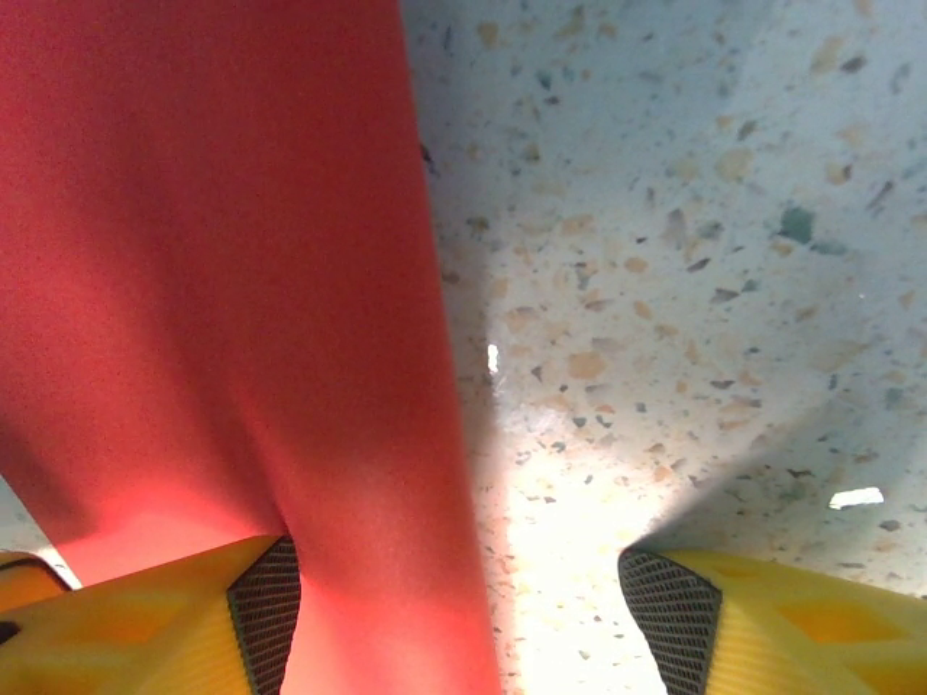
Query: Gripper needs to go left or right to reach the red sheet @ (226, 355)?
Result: Left.
